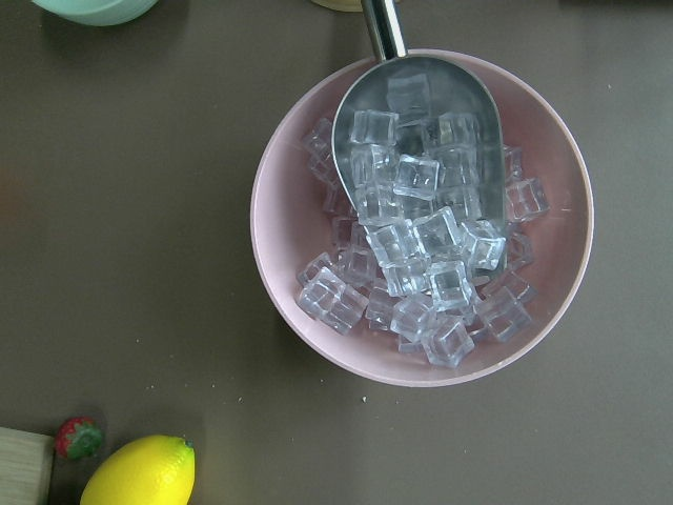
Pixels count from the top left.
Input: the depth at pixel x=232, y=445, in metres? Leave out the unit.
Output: 0.386
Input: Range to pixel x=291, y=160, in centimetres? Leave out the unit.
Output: 32.3
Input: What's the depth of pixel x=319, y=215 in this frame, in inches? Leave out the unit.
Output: 14.4
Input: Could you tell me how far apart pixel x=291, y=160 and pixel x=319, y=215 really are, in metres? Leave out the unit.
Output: 0.057
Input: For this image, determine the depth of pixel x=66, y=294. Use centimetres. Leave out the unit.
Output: 41.1
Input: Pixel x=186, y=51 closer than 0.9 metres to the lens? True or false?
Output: True.
